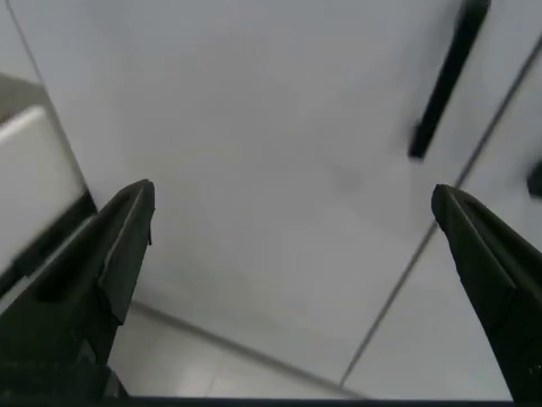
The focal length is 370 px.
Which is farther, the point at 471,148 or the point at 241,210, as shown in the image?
the point at 241,210

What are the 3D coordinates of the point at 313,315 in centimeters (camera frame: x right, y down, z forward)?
(5.6, 15.0, 49.4)

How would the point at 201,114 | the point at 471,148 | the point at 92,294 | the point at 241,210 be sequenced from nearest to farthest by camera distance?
the point at 92,294, the point at 471,148, the point at 201,114, the point at 241,210

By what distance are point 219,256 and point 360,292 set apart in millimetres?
183

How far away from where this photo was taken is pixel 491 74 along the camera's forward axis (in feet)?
0.719

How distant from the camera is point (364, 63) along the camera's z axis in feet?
0.800

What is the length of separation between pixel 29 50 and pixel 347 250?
1.183 feet

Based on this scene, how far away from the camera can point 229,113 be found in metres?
0.312

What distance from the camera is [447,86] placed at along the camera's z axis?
0.700 feet

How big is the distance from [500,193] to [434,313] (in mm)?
171

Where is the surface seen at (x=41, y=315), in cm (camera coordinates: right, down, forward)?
(-4.4, 2.2, 7.1)

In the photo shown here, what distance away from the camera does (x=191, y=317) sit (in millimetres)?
661

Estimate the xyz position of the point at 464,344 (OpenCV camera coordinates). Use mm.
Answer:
(213, 155, 408)

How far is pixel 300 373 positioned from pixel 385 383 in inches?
7.31

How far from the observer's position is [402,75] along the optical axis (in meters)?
0.240

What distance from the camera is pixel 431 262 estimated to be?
343 millimetres

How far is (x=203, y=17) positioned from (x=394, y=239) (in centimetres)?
24.8

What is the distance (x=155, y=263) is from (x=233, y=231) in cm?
20.3

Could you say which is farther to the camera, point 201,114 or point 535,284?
point 201,114

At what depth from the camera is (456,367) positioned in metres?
0.450

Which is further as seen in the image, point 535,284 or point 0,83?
point 0,83

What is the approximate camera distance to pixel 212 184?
0.388 meters

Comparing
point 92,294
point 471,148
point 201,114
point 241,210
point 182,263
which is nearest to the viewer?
point 92,294
